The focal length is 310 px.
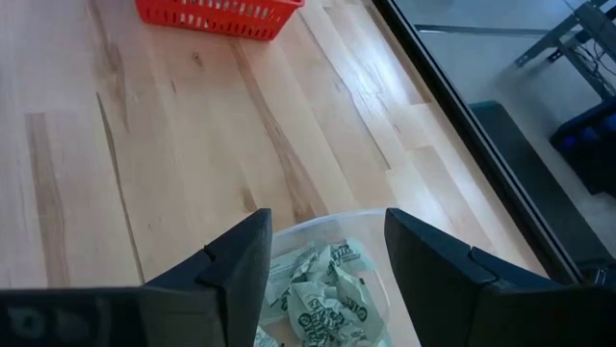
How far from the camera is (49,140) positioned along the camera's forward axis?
8.16 inches

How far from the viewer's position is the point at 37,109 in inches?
8.40

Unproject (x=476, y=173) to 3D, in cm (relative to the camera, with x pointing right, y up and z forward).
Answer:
(19.5, -0.2, 35.6)

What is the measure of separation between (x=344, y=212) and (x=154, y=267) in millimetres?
148

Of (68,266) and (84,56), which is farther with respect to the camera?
(84,56)

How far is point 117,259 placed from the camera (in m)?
0.19

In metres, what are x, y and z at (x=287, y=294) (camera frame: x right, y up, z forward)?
(-0.012, -0.077, 0.198)

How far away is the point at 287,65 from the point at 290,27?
6.0 centimetres

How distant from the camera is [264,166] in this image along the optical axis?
0.26 m

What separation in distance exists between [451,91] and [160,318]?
1.368ft

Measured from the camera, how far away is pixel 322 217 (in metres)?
0.26

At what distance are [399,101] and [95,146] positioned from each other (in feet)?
0.99

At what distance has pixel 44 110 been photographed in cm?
21.5

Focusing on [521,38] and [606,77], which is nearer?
[606,77]

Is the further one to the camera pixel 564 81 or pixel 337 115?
pixel 564 81

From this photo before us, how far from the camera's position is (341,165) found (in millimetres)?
290

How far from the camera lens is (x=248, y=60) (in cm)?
30.7

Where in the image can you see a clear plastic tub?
[404,313]
